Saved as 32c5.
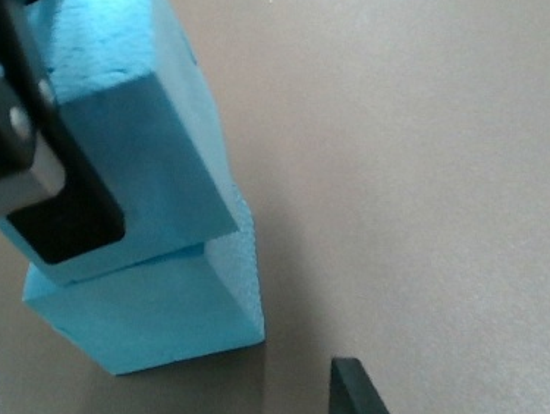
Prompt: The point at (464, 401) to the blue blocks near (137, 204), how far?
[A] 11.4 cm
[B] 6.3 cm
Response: A

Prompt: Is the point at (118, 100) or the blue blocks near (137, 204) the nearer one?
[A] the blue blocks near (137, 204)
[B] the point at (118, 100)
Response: B

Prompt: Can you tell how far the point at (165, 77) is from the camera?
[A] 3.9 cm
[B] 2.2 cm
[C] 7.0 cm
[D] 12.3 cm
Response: D

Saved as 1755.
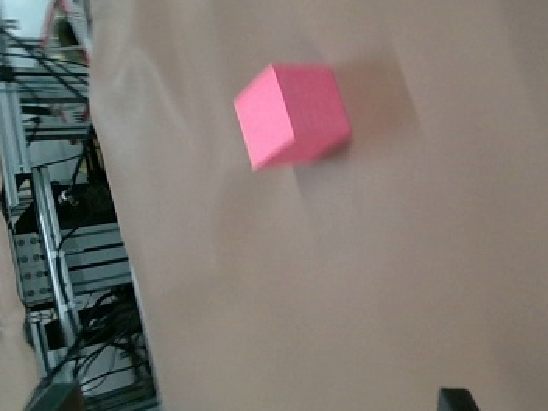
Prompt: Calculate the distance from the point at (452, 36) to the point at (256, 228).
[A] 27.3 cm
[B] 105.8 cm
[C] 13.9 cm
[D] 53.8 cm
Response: A

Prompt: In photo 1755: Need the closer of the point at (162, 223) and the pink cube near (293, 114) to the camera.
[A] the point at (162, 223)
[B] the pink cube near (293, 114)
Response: B

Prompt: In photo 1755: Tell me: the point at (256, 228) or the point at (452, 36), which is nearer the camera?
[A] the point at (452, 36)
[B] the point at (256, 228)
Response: A

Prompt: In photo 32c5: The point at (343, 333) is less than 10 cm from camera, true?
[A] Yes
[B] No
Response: B

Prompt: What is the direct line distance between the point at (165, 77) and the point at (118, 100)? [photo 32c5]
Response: 1.2 cm

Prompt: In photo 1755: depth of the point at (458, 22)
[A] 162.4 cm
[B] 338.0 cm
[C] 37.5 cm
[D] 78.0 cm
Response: C

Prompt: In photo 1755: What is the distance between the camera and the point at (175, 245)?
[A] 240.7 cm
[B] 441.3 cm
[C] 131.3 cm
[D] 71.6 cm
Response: D

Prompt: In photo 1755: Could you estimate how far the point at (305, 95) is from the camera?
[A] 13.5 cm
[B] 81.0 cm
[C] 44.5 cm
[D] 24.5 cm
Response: C

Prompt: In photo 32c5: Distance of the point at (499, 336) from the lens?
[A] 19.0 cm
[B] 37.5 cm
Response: A

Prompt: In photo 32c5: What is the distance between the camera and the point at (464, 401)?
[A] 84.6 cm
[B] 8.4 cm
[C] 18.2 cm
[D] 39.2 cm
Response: C

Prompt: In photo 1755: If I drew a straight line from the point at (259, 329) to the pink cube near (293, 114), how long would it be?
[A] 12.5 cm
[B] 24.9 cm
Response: B

